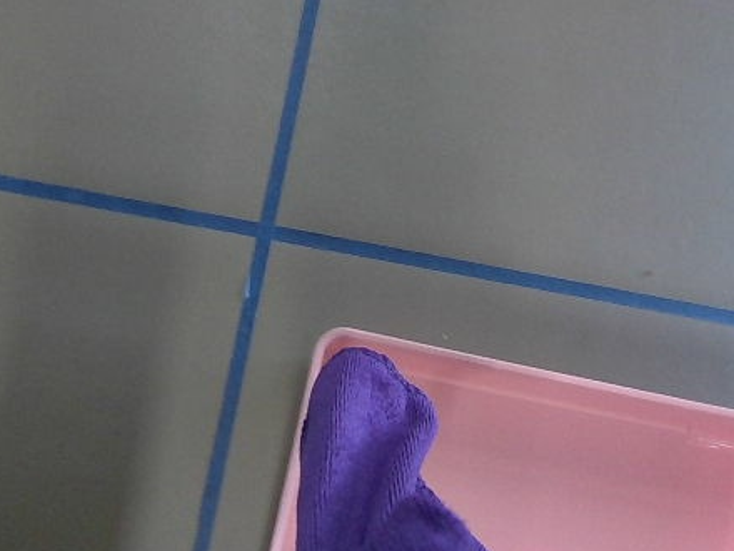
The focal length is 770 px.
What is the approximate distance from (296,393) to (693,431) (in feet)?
0.856

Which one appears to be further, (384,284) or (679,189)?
(679,189)

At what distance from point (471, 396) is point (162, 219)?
8.92 inches

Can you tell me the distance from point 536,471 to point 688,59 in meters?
0.311

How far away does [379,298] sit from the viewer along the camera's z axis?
50.0cm

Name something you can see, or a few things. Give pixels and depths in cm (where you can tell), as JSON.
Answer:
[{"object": "tray", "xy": [694, 530], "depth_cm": 50.3}, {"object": "cloth", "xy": [387, 548]}]

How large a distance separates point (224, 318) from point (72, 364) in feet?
0.311

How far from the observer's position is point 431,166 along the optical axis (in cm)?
51.7

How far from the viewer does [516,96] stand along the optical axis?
53.2 cm

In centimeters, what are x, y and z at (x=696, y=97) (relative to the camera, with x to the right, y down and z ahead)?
(23.5, -12.7, 54.9)

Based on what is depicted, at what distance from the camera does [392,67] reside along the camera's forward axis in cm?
52.2

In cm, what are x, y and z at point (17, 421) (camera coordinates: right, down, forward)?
(-20.9, 8.7, 46.1)

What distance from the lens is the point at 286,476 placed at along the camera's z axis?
0.466 meters

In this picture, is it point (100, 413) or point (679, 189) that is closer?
point (100, 413)

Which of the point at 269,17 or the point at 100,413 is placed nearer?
the point at 100,413

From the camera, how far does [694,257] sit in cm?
53.2

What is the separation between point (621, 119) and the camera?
0.539 metres

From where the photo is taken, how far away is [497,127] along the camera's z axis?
527mm
